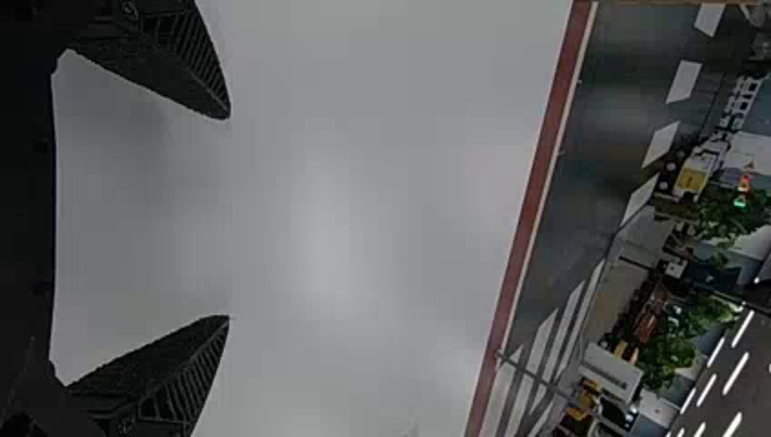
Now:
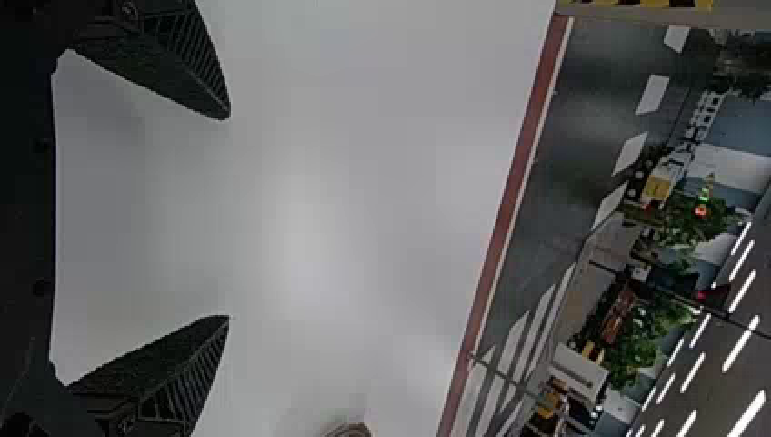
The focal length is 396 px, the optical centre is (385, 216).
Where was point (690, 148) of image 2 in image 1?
[725, 137]
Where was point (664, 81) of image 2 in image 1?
[696, 67]
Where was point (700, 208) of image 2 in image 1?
[740, 199]
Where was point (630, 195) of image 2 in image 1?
[661, 188]
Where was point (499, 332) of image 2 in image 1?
[527, 331]
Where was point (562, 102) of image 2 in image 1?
[587, 93]
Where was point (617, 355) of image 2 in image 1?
[652, 355]
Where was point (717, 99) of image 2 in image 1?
[754, 84]
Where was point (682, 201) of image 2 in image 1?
[719, 192]
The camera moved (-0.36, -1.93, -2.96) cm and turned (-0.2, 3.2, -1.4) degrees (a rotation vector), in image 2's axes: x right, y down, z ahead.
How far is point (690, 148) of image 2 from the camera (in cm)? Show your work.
Match in image 1: (725, 137)
Lens distortion: small
Corrected for the turn = (725, 137) rotated by (0.2, -3.2, 1.4) degrees = (690, 147)
Parallax in y = 147 − 148 = -1 px, too small to triangulate
Depth by eye ≈ 1193.2 cm
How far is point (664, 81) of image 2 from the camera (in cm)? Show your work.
Match in image 1: (696, 67)
Lens distortion: small
Corrected for the turn = (696, 67) rotated by (0.2, -3.2, 1.4) degrees = (665, 79)
Parallax in y = 79 − 81 = -2 px, too small to triangulate
Depth by eye ≈ 642.6 cm
